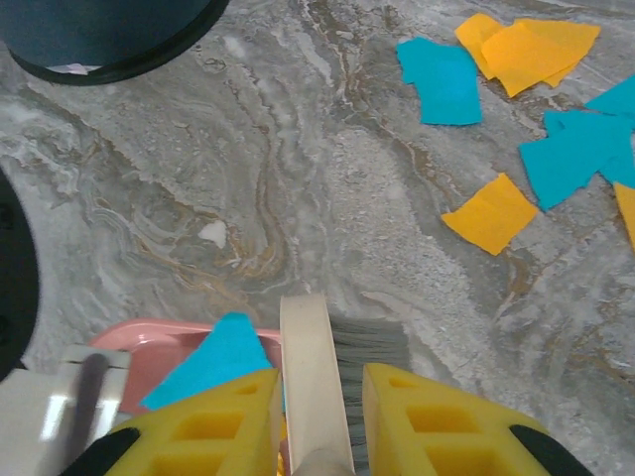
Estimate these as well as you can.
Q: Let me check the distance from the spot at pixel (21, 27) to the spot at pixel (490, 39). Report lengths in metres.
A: 0.367 m
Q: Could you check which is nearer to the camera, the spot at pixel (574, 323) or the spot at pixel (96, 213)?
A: the spot at pixel (574, 323)
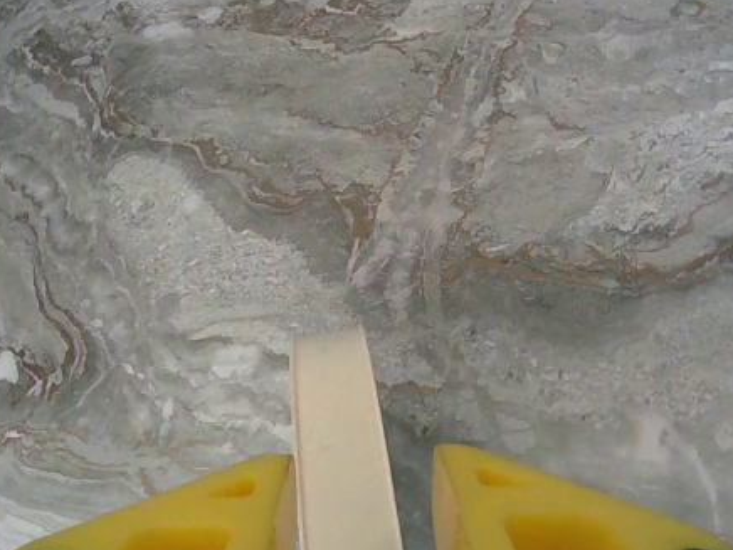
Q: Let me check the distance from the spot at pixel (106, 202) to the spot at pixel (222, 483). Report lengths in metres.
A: 0.309 m
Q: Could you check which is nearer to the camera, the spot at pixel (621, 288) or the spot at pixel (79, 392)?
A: the spot at pixel (621, 288)
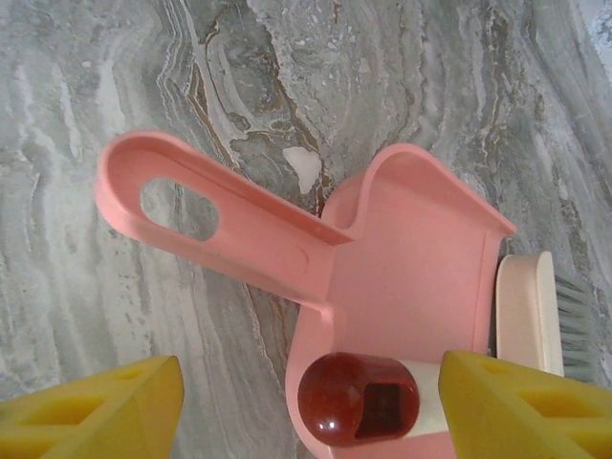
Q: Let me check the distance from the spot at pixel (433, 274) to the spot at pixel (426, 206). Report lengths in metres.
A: 0.036 m
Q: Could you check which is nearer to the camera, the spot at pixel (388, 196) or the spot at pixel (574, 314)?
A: the spot at pixel (388, 196)
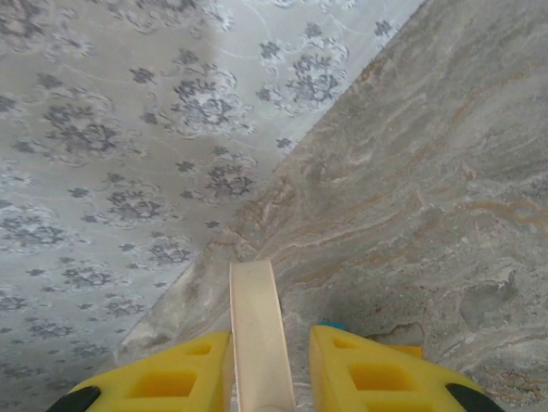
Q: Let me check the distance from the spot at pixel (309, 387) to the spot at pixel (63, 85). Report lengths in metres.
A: 0.262 m
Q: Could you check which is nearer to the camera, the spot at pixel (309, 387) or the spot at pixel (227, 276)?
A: the spot at pixel (309, 387)
